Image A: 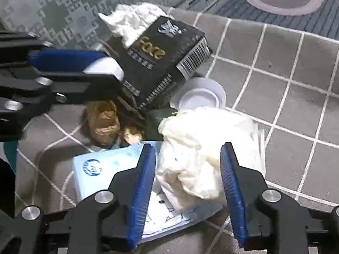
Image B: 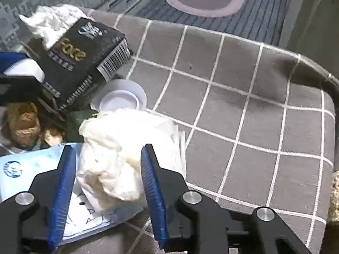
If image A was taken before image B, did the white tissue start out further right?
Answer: yes
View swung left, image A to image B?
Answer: no
